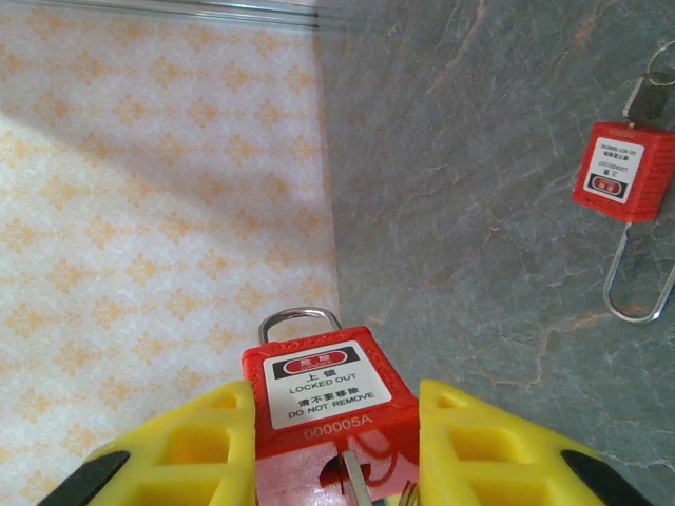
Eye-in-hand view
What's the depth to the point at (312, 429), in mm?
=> Roughly 80 millimeters.
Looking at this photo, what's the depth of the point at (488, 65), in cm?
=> Roughly 33.0 centimeters.
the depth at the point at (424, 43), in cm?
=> Roughly 41.9 centimeters.
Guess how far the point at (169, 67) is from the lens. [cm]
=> Roughly 74.7 centimeters.
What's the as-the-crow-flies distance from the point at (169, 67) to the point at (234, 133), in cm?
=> Roughly 16.1 centimeters.
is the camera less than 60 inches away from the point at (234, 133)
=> Yes.
